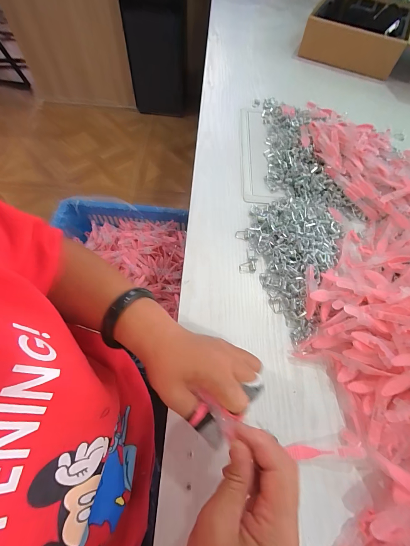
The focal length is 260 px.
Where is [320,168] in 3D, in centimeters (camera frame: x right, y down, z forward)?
(21.0, -19.0, 47.1)

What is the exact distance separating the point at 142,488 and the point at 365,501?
24.3 centimetres

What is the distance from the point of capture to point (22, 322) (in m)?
0.215

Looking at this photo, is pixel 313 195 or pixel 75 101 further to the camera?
pixel 75 101

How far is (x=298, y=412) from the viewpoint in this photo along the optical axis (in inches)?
11.66

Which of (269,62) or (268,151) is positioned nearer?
(268,151)

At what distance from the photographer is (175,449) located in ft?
0.893

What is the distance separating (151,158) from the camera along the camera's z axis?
5.210ft

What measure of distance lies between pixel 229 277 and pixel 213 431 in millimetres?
209

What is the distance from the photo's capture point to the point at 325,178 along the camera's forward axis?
46.1cm

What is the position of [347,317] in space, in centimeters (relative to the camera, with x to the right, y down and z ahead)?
(18.0, 5.7, 32.7)

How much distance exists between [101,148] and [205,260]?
159.1 cm

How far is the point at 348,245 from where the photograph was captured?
0.408 m

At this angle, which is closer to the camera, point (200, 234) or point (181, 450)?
point (181, 450)

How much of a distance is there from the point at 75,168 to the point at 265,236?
5.489ft

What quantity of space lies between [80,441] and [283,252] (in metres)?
0.328

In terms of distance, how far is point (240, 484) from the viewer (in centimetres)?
18.4

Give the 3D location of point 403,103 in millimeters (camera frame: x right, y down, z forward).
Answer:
(558, -476, 728)

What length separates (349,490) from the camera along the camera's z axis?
0.264m

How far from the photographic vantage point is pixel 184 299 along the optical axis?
36.1 centimetres

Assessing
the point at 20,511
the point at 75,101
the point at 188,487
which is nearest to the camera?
the point at 20,511

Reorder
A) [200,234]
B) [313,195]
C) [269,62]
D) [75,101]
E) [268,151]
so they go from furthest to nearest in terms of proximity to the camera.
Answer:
[75,101] > [269,62] > [268,151] > [313,195] > [200,234]

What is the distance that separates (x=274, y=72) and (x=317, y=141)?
47.3 cm
